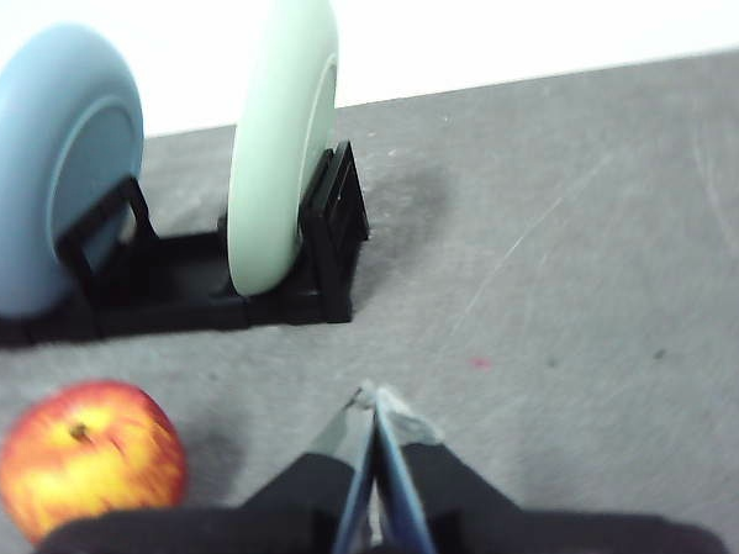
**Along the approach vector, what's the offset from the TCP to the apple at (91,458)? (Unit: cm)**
Still 6.1 cm.

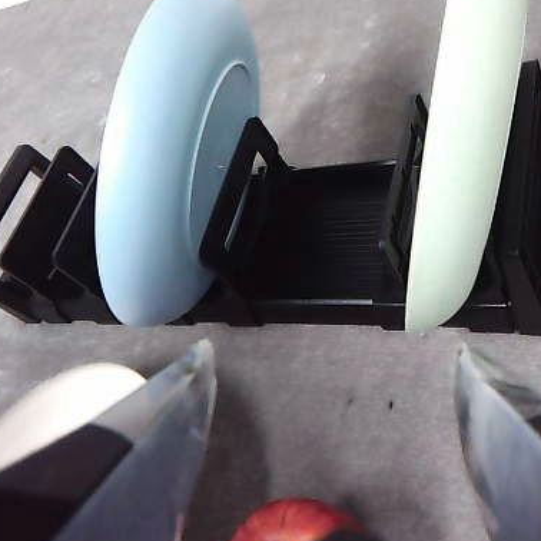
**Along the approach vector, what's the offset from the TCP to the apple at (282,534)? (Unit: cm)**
Still 8.8 cm.

